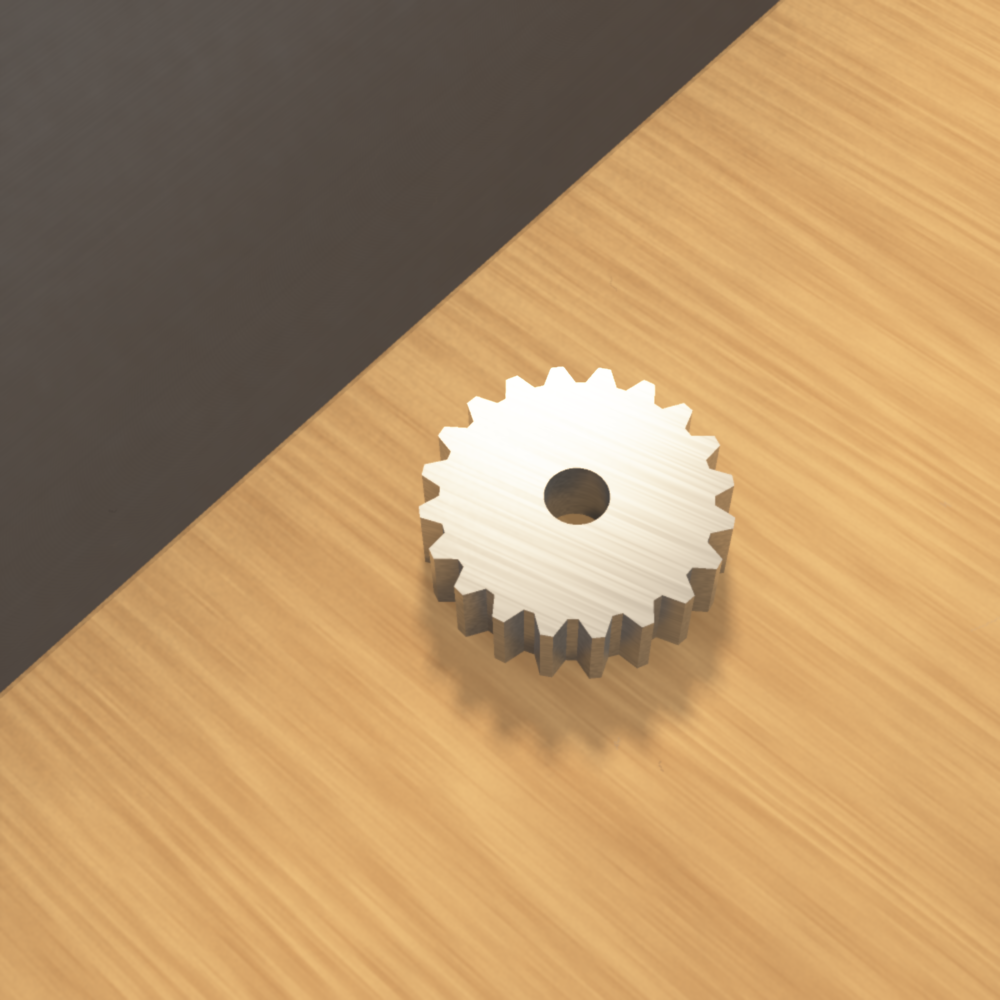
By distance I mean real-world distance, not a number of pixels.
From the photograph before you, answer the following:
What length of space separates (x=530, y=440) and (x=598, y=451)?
12mm

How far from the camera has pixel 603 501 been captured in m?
0.293

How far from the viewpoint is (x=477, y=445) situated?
29.2 centimetres

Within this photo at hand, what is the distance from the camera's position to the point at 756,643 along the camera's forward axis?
28.9 centimetres

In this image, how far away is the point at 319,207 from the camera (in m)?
0.567

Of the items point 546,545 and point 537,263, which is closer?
point 546,545

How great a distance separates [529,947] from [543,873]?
0.012m

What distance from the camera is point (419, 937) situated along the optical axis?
26.3cm

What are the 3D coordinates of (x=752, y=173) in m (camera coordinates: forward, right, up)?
(0.344, 0.053, 0.068)

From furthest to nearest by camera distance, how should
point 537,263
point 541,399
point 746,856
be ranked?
point 537,263
point 541,399
point 746,856

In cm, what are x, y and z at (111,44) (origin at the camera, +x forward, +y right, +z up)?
(44.2, -10.4, 12.2)

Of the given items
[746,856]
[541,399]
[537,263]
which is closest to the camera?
[746,856]

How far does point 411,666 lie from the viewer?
287 mm

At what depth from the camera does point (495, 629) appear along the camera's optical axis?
0.911 ft

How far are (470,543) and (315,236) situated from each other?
316 millimetres

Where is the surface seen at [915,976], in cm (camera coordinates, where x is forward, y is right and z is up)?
(25.8, 6.5, -7.5)

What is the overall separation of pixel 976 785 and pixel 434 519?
10.1cm

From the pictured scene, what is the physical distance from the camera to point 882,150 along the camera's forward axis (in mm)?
347

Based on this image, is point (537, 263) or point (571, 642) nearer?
point (571, 642)

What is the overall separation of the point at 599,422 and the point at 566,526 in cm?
2.2

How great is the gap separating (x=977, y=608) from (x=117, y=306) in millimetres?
310

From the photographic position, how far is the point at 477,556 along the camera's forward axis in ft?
0.919
